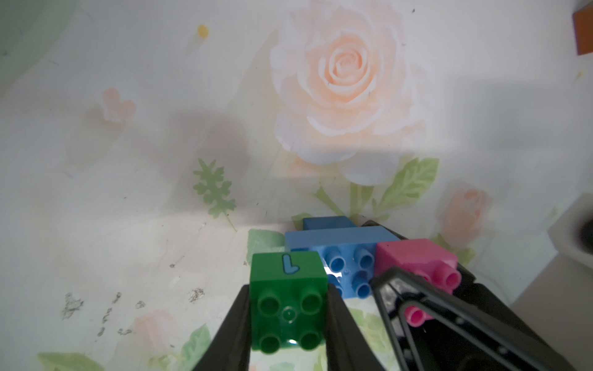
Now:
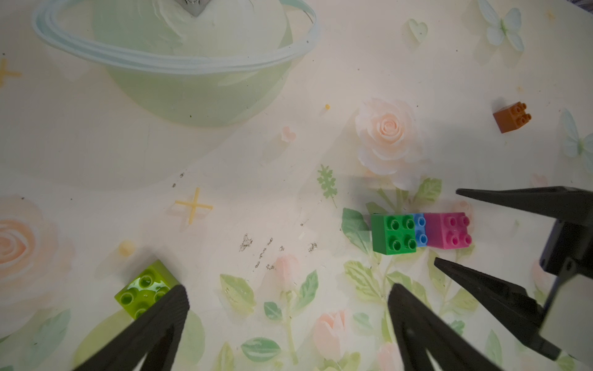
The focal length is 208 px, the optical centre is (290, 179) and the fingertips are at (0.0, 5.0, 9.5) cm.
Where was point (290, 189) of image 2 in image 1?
[141, 211]
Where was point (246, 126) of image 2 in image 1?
[15, 97]
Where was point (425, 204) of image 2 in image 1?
[402, 204]
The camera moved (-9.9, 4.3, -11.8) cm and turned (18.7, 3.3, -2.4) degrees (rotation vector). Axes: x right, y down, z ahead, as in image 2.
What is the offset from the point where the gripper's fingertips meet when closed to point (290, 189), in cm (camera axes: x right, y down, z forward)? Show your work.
Match in image 1: (141, 211)
Lens distortion: small
Corrected for the turn = (141, 211) rotated by (-18.7, -3.3, 2.4) degrees = (101, 283)
Parallax in x = 101 − 290 = -189 px
Pixels from centre = 101 − 290 = -189 px
Depth = (focal length × move right − pixels from centre × move ahead) ÷ parallax = (208 × (-9.9) − (-189) × (-11.8)) ÷ (-189) = (-2059.2 − 2230.2) ÷ (-189) = -4289.4 ÷ (-189) = 22.7 cm
Right of the camera = (x − centre x) × depth ÷ focal length = (290 − 290) × 22.7 ÷ 208 = 0.0 cm
Down from the camera = (y − centre y) × depth ÷ focal length = (189 − 179) × 22.7 ÷ 208 = 1.1 cm
Offset = (right, down, depth) − fingertips = (0.0, 1.1, 22.7) − (0.0, 5.0, 9.5) = (0.0, -3.9, 13.2) cm
Would closing now pinch that exact spot? no
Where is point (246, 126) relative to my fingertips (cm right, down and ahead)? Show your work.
Match in image 1: (15, 97)
Lens distortion: small
Corrected for the turn = (15, 97) rotated by (-18.7, -3.3, 2.4) degrees = (7, 154)
Parallax in x = 7 − 246 = -239 px
Pixels from centre = 7 − 290 = -283 px
Depth = (focal length × move right − pixels from centre × move ahead) ÷ parallax = (208 × (-9.9) − (-283) × (-11.8)) ÷ (-239) = (-2059.2 − 3339.4) ÷ (-239) = -5398.6 ÷ (-239) = 22.6 cm
Right of the camera ≈ -4.7 cm
Down from the camera ≈ -5.4 cm
Offset = (right, down, depth) − fingertips = (-4.7, -5.4, 22.6) − (0.0, 5.0, 9.5) = (-4.7, -10.4, 13.1) cm
Would closing now pinch that exact spot? no
